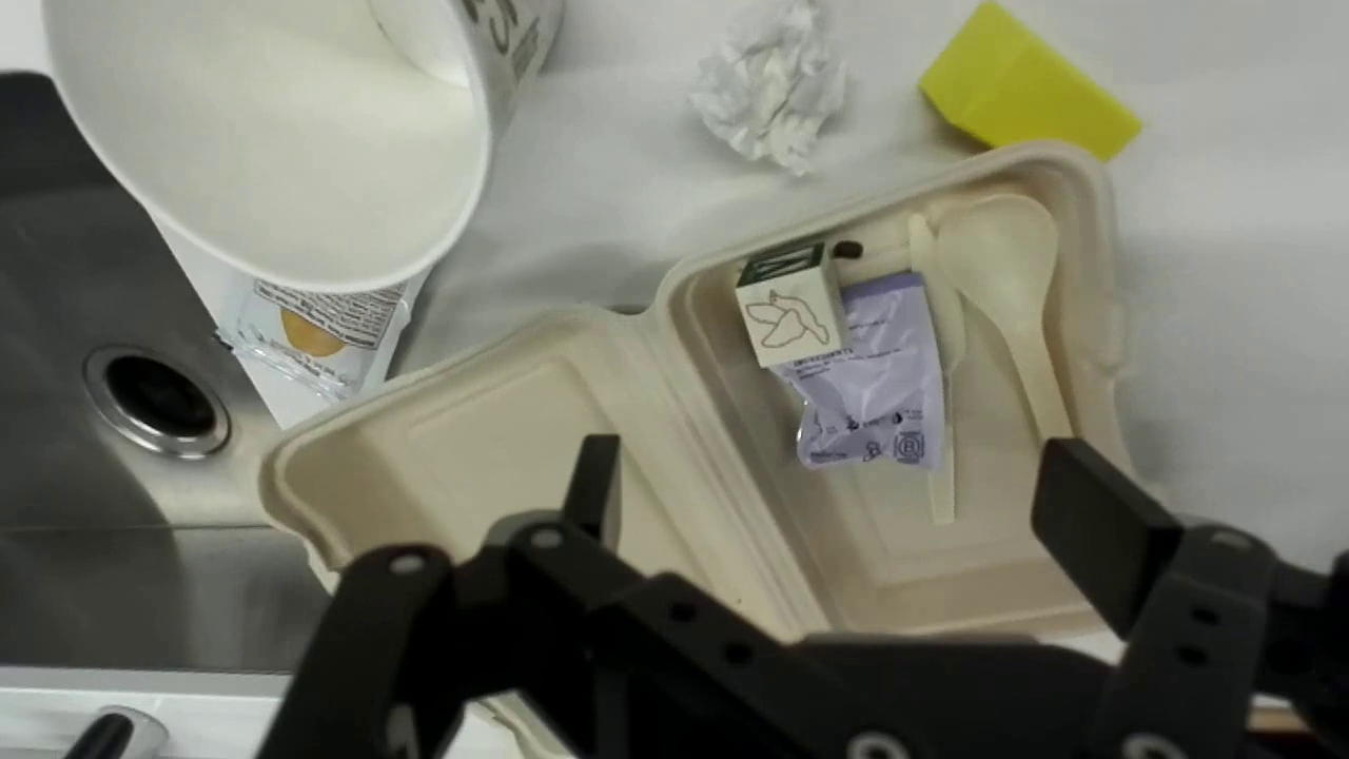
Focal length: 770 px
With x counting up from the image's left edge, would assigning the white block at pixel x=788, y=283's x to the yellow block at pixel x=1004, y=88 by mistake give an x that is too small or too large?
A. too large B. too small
B
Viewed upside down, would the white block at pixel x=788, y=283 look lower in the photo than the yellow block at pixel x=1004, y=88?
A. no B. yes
A
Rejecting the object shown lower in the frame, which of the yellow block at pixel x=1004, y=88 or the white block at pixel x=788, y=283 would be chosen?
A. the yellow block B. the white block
A
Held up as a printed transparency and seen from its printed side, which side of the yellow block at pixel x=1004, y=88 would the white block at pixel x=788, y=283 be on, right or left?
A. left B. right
A
